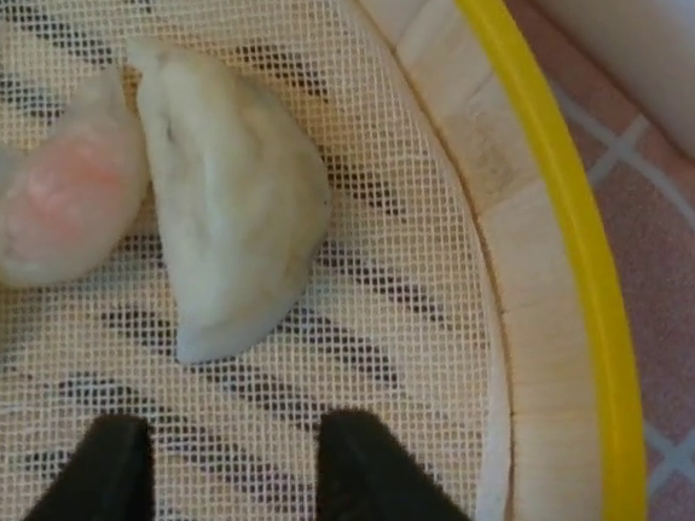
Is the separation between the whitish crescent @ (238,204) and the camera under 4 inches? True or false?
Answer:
false
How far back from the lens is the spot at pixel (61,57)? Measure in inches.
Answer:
roughly 7.9 inches
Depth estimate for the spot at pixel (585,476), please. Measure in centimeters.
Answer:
roughly 18.5 centimeters
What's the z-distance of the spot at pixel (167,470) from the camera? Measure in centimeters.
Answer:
roughly 19.5 centimeters
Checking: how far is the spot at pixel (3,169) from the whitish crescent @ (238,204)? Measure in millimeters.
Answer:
roughly 45 millimeters
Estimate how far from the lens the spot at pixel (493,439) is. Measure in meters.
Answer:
roughly 0.199 meters
